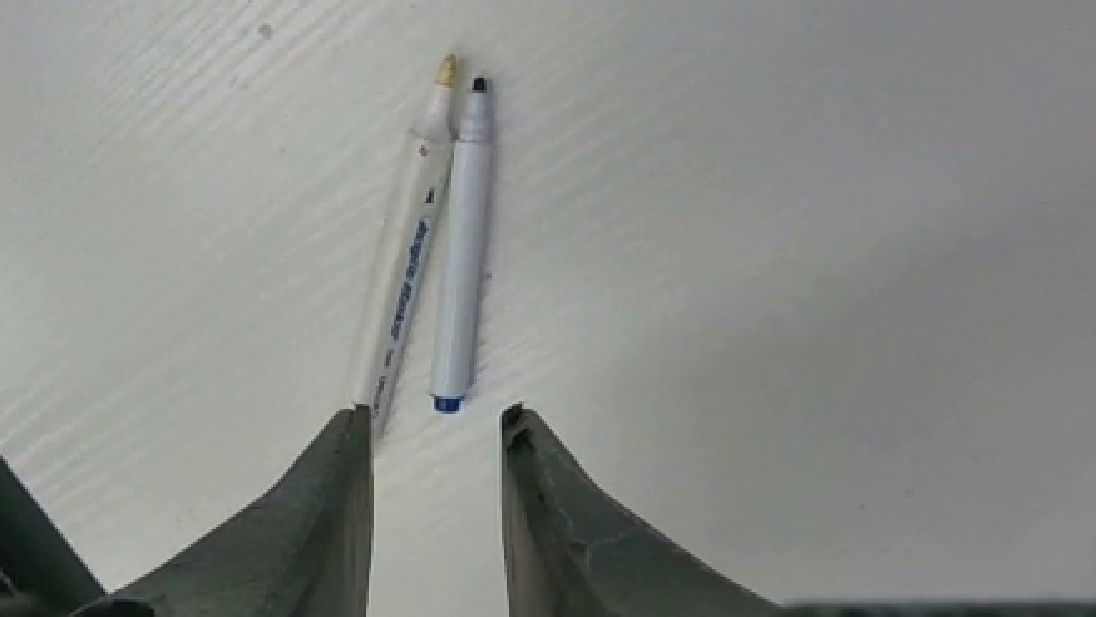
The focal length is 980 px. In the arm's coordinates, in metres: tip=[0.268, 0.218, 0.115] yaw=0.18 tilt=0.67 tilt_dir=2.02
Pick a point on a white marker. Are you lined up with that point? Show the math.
White marker: pixel (475, 151)
Spot straight below the gripper: (524, 275)
Error right in the image ≈ -0.012 m
Error up in the image ≈ 0.032 m
Image right, in the arm's axes = (cos(yaw), sin(yaw)) = (cos(0.18), sin(0.18)) = (0.984, 0.179)
Image up, in the arm's axes = (-sin(yaw), cos(yaw)) = (-0.179, 0.984)
Move = error right · image right + error up · image up = -0.012 · (0.984, 0.179) + 0.032 · (-0.179, 0.984) = (-0.018, 0.029) m
Target = tip + move = (0.268, 0.218) + (-0.018, 0.029) = (0.250, 0.247) m
Length of the move = √((-0.018)² + 0.029²) = 0.034 m
Lined up (within 0.02 m)? 0.034 ≥ 0.02, so no
